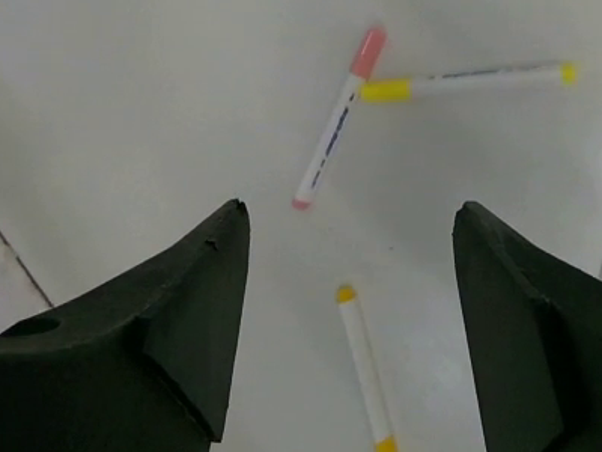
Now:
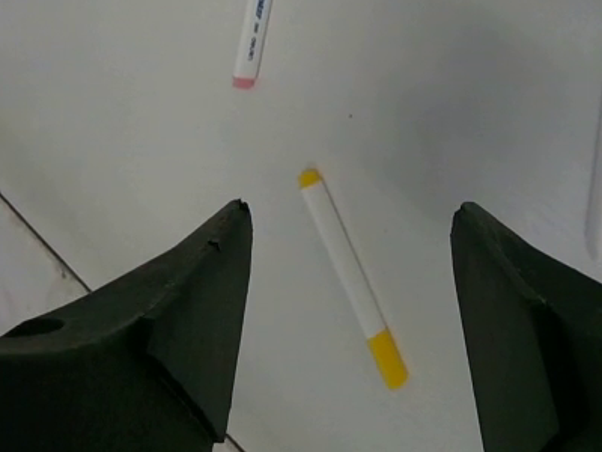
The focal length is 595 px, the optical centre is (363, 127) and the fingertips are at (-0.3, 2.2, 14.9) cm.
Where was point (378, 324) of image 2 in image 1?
[386, 431]
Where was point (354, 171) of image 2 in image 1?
[387, 294]
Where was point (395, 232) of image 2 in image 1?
[414, 351]
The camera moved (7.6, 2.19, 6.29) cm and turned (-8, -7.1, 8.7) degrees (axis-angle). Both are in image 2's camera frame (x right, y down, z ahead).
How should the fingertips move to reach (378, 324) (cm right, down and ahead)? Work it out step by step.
In image 1: (386, 431)
Lens distortion: small
Without the rotation = (386, 431) rotated by (8, 7.1, -8.7) degrees = (495, 325)
Disparity in x = 495 - 378 = 117 px
Pixels from centre = 495 - 363 = 132 px
Depth = (focal length * move right - pixels from centre * move ahead) / disparity = (595 * 7.6 - 132 * 6.29) / 117 = (4522 - 830.28) / 117 = 3691.72 / 117 = 31.6 cm
Right of the camera = (x - centre x) * depth / focal length = (378 - 363) * 31.6 / 595 = 0.8 cm
Down from the camera = (y - centre y) * depth / focal length = (324 - 127) * 31.6 / 595 = 10.5 cm
Offset = (right, down, depth) - fingertips = (0.8, 10.5, 31.6) - (-0.3, 2.2, 14.9) = (1.1, 8.3, 16.7) cm
Between the fingers? no
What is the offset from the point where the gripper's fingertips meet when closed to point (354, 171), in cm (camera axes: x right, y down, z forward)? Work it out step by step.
In image 1: (387, 294)
Lens distortion: small
Without the rotation = (387, 294) rotated by (8, 7.1, -8.7) degrees = (478, 198)
Disparity in x = 478 - 354 = 124 px
Pixels from centre = 478 - 363 = 115 px
Depth = (focal length * move right - pixels from centre * move ahead) / disparity = (595 * 7.6 - 115 * 6.29) / 124 = (4522 - 723.35) / 124 = 3798.65 / 124 = 30.6 cm
Right of the camera = (x - centre x) * depth / focal length = (354 - 363) * 30.6 / 595 = -0.5 cm
Down from the camera = (y - centre y) * depth / focal length = (171 - 127) * 30.6 / 595 = 2.3 cm
Offset = (right, down, depth) - fingertips = (-0.5, 2.3, 30.6) - (-0.3, 2.2, 14.9) = (-0.2, 0.1, 15.7) cm
Between the fingers? no
